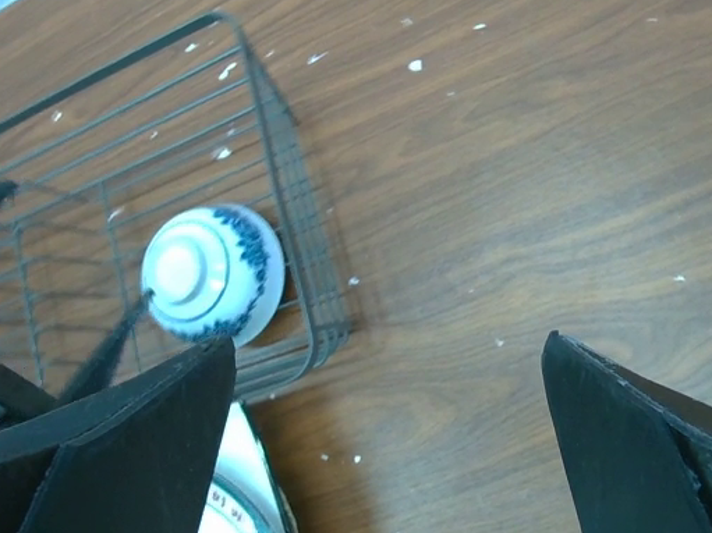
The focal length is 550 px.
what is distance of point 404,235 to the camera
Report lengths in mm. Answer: Roughly 428 millimeters.
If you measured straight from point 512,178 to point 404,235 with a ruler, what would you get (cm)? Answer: Around 9.2 centimeters, point to point.
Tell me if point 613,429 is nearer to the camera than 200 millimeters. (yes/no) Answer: yes
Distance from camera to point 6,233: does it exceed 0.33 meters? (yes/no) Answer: yes
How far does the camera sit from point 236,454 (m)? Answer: It's roughly 0.384 meters from the lens.
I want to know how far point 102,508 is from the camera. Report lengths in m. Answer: 0.084 meters from the camera.
